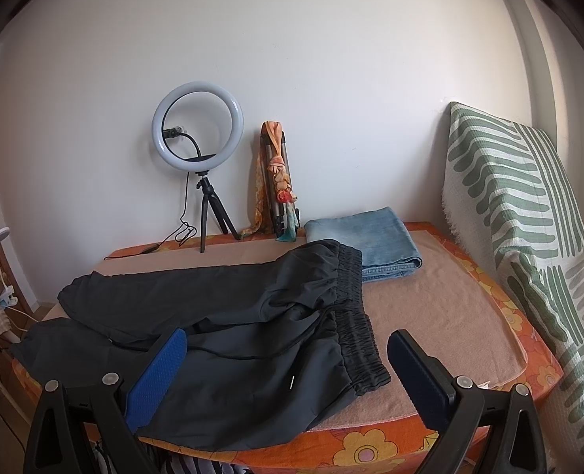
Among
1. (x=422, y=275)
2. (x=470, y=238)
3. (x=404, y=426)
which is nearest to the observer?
(x=404, y=426)

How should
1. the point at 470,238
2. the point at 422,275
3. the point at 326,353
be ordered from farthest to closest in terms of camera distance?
the point at 470,238 > the point at 422,275 > the point at 326,353

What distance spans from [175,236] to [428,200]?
0.817m

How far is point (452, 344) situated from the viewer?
0.908 feet

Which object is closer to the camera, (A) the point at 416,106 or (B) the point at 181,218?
(A) the point at 416,106

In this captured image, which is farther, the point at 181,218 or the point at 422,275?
the point at 181,218

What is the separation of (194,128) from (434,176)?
2.346 feet

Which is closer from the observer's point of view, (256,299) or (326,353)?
(326,353)

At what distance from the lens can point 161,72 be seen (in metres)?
0.524

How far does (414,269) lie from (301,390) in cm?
33.0

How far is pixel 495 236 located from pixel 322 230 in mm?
443

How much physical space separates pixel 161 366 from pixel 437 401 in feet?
0.332

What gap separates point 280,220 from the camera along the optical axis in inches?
24.72

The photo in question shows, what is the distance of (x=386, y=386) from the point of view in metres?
0.239

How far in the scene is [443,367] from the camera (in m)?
0.070

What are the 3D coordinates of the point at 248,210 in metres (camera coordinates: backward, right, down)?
(-0.706, -0.126, -0.078)

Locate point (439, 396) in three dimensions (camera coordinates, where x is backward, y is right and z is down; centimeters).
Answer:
(-5.7, 5.0, 5.1)

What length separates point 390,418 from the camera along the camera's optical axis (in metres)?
0.198

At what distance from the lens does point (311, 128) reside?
61.2 cm

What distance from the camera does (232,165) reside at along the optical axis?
0.651m

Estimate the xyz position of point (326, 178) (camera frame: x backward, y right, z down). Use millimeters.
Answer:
(-667, 95, -163)

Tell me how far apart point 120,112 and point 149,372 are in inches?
32.92

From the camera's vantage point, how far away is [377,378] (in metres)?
0.228
